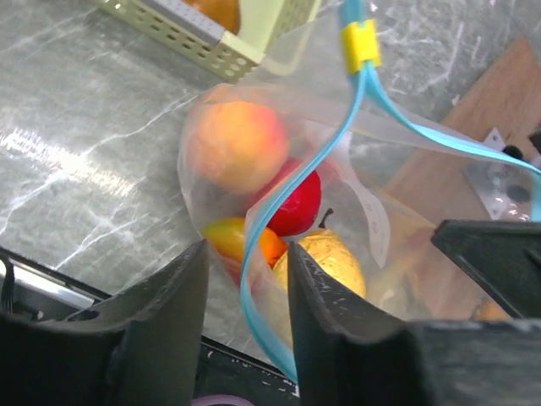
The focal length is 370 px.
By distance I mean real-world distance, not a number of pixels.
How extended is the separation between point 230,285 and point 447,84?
1.348ft

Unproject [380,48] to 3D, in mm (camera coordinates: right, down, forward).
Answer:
(138, -194, 460)

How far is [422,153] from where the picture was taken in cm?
46.7

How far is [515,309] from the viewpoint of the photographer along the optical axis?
15.2cm

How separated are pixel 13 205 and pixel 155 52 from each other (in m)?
0.18

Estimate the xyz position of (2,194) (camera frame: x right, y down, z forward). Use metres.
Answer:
(-0.208, -0.006, 0.276)

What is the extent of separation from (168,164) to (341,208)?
0.20 metres

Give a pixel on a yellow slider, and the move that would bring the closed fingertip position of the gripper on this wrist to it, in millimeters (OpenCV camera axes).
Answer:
(359, 44), offset (41, -76, -17)

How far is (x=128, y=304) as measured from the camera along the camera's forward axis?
81 mm

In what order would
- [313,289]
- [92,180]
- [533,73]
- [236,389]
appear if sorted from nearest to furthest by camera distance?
[313,289]
[92,180]
[236,389]
[533,73]

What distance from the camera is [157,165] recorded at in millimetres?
330

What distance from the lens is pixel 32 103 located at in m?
0.29

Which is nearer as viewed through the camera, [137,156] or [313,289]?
[313,289]

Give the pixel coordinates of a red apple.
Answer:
(299, 205)

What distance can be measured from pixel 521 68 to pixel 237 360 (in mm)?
607

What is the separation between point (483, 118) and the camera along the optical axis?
0.53m

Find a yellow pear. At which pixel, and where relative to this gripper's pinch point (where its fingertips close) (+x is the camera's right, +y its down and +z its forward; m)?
(330, 258), offset (0.050, 0.020, 0.105)

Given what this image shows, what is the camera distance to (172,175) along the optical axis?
0.34 meters

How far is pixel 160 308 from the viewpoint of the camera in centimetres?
7.8

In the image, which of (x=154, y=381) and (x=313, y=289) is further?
(x=313, y=289)
